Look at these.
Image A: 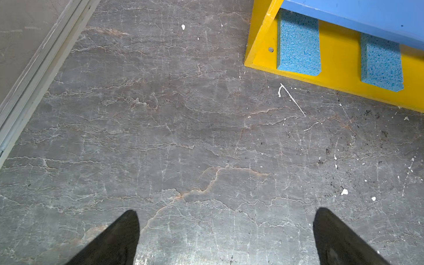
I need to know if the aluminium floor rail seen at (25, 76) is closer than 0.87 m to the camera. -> Yes
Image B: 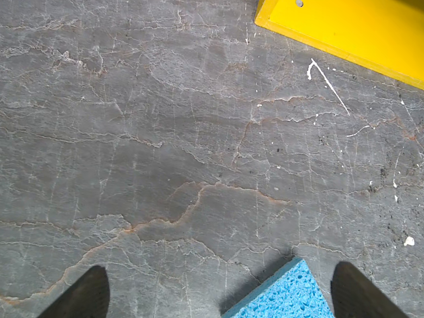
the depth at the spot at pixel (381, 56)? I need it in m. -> From the look of it, the spot at pixel (381, 56) is 0.288 m from the camera.
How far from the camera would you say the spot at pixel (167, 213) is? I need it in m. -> From the lens, the spot at pixel (167, 213) is about 0.223 m away.
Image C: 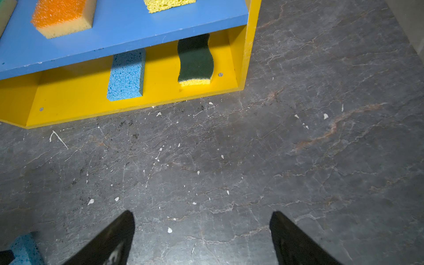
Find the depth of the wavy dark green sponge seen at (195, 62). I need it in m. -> Looking through the camera, the wavy dark green sponge seen at (195, 62) is about 0.297 m away.
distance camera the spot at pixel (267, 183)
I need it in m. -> The range from the camera to the spot at pixel (267, 183) is 0.243 m.
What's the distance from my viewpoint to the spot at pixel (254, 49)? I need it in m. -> The camera's distance to the spot at pixel (254, 49) comes out to 0.331 m.
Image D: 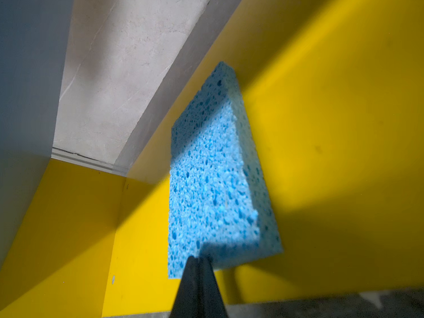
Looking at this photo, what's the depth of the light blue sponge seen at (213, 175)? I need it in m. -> The camera is separated from the light blue sponge seen at (213, 175) by 0.107 m.
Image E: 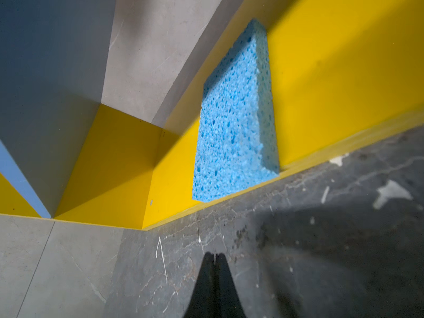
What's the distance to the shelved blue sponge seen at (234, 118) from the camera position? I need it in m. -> The camera depth at the shelved blue sponge seen at (234, 118) is 0.120 m.
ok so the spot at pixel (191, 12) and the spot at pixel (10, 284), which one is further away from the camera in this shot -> Between the spot at pixel (10, 284) and the spot at pixel (191, 12), the one that lies farther from the camera is the spot at pixel (10, 284).
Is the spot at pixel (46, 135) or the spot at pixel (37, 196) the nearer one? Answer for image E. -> Weighing the spot at pixel (46, 135) against the spot at pixel (37, 196) for camera distance, the nearer is the spot at pixel (46, 135).
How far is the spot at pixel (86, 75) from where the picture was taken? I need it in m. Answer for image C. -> The spot at pixel (86, 75) sits 0.364 m from the camera.
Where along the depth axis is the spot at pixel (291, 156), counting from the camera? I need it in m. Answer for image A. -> The spot at pixel (291, 156) lies at roughly 0.312 m from the camera.
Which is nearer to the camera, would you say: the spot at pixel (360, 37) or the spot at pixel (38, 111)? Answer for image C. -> Between the spot at pixel (360, 37) and the spot at pixel (38, 111), the lens is nearest to the spot at pixel (360, 37).
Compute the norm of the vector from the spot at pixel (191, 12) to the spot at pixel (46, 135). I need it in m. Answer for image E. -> The vector from the spot at pixel (191, 12) to the spot at pixel (46, 135) has a length of 0.362 m.
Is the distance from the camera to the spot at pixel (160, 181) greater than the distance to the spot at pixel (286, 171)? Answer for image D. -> Yes
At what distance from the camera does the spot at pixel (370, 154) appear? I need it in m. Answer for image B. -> The distance between the lens and the spot at pixel (370, 154) is 0.272 m.
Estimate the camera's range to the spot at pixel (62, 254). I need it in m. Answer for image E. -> Looking through the camera, the spot at pixel (62, 254) is about 0.514 m away.
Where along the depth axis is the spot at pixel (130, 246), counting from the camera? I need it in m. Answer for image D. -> Seen from the camera, the spot at pixel (130, 246) lies at a depth of 0.223 m.
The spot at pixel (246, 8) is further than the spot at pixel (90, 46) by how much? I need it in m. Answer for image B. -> The spot at pixel (246, 8) is more remote from the camera than the spot at pixel (90, 46) by 0.042 m.
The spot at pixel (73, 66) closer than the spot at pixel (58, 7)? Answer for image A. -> Yes
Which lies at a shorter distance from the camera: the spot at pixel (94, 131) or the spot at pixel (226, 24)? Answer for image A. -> Checking the spot at pixel (94, 131) against the spot at pixel (226, 24), the one with less depth is the spot at pixel (94, 131).
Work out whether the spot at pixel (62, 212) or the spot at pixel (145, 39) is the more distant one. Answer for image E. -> Between the spot at pixel (62, 212) and the spot at pixel (145, 39), the one lying at greater depth is the spot at pixel (145, 39).
